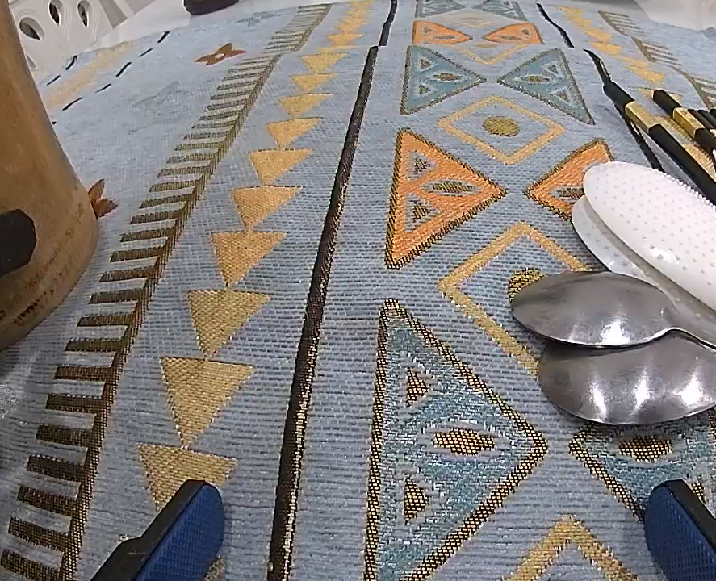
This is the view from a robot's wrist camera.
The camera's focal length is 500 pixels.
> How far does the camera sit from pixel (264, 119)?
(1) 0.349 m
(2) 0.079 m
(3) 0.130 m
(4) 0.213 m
4
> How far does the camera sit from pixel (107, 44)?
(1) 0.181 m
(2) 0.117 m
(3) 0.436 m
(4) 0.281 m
3
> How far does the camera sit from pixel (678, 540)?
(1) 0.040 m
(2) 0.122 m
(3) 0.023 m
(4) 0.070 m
4
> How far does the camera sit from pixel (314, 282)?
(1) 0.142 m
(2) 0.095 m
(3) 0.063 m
1
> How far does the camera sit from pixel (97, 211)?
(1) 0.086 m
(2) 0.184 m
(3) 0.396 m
2
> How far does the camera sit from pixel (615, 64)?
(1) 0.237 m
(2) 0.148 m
1
